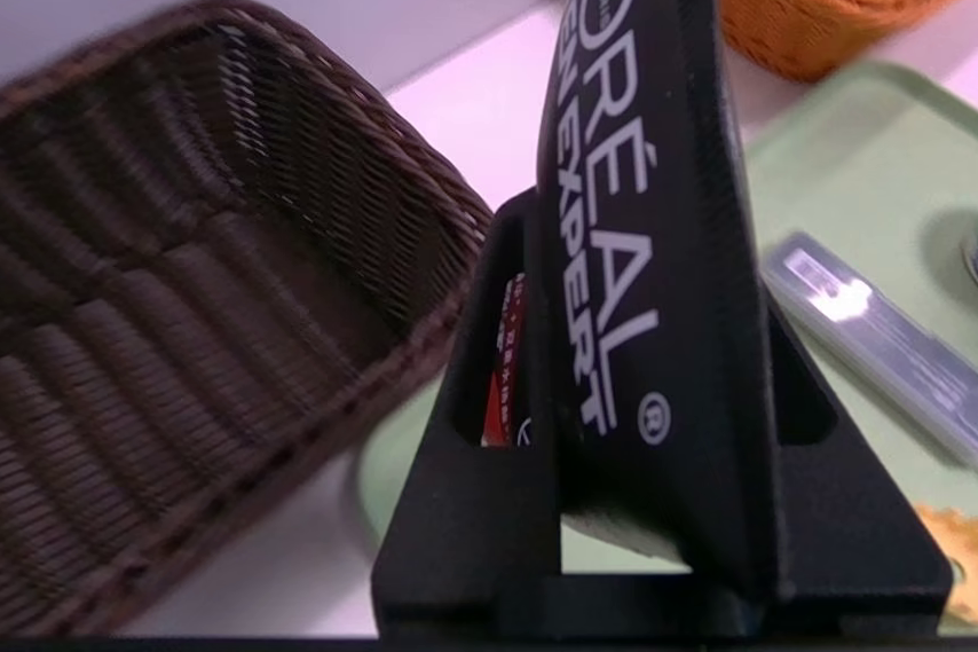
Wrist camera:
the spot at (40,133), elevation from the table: 10 cm.
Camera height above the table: 31 cm.
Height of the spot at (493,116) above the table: 0 cm.
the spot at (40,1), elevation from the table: 14 cm.
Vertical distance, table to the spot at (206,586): 0 cm.
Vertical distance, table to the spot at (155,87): 9 cm.
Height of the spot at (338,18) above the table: 7 cm.
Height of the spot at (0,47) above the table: 13 cm.
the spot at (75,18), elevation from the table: 12 cm.
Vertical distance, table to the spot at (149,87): 9 cm.
